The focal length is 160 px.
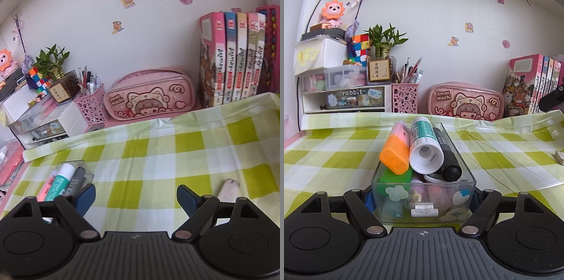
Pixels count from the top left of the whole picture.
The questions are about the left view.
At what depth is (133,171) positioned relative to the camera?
0.283 m

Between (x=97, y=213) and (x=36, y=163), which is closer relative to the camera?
(x=97, y=213)

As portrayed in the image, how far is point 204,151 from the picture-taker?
10.43 inches

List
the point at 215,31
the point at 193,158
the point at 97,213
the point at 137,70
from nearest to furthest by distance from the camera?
the point at 215,31, the point at 97,213, the point at 193,158, the point at 137,70

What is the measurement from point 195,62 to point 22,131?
1.740 ft

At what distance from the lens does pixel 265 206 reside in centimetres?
15.1

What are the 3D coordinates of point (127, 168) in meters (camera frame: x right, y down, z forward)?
(-0.023, 0.052, 0.294)

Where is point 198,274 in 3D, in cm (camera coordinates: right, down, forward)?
(1.9, 4.1, 3.4)

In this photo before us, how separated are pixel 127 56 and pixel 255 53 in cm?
30.8

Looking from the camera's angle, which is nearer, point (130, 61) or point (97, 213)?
point (97, 213)

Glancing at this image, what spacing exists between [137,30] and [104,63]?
12.9 cm

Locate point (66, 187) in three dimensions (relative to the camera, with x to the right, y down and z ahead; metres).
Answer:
(-0.126, 0.080, 0.245)

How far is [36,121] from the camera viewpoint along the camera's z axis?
1.215ft

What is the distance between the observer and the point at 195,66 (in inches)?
14.60

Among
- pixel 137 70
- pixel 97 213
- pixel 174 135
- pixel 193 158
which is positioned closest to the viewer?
pixel 97 213

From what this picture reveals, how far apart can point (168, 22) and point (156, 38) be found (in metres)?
0.054

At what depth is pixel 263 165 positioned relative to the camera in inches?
7.75

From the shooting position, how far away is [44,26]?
321 millimetres

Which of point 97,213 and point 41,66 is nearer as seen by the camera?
point 97,213

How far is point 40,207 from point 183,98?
1.144 ft

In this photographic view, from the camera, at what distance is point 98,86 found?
0.431m

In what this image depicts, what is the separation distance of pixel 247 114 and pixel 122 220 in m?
0.283

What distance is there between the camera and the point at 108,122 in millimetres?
452
